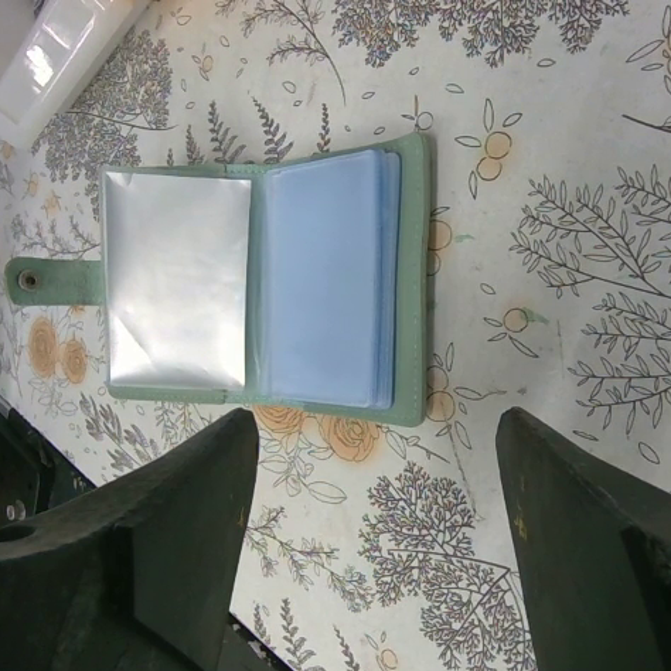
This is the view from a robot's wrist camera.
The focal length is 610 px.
Operator: Relative to the gripper, how far over to the left or right is the card holder at pixel (46,282) (m)? No need to be exact. Tell me briefly.
Robot: 0.15 m left, roughly.
Operator: Determine if the end effector, advanced 0.17 m along its pointing direction, would still be short of the card holder at pixel (46,282). Write 1 for yes and 0 for no.
Robot: 0
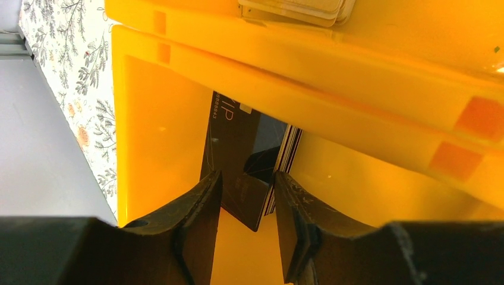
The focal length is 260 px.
Operator: Determine if the end effector, advanced 0.024 m along its pointing direction, would still be short of the black card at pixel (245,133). Write 1 for yes and 0 for no.
Robot: 0
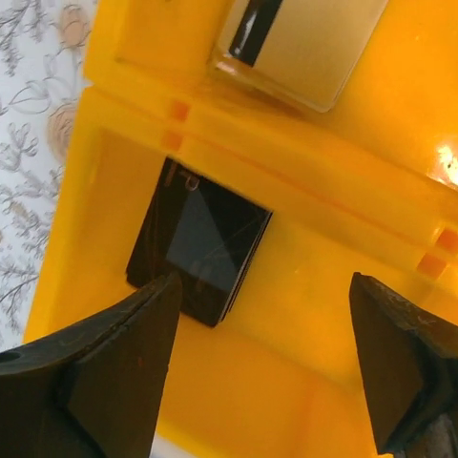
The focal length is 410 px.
Operator: Determine if the end effector, advanced 0.097 m along its pointing direction, would still be short of the black card. Write 1 for yes and 0 for no.
Robot: 0
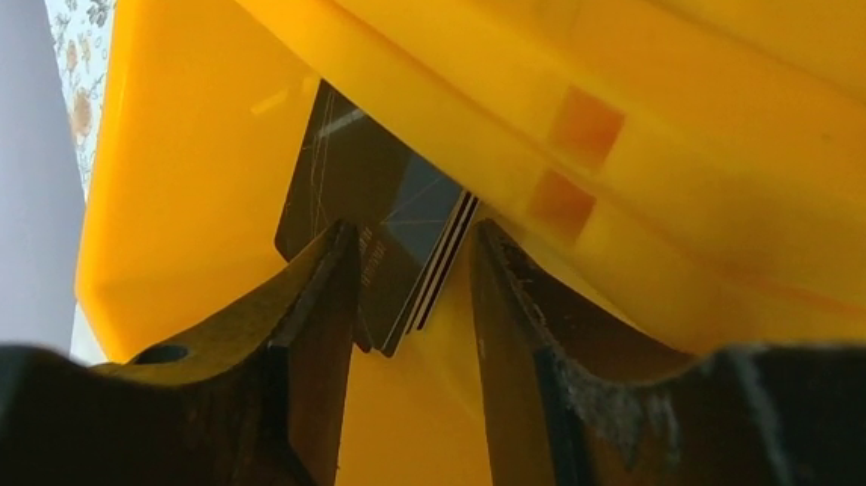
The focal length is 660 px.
Operator: Determine if the end effector, advanced 0.046 m along its pointing direction, would still be short of the silvery-grey credit card at pixel (364,181). Write 1 for yes and 0 for no.
Robot: 0
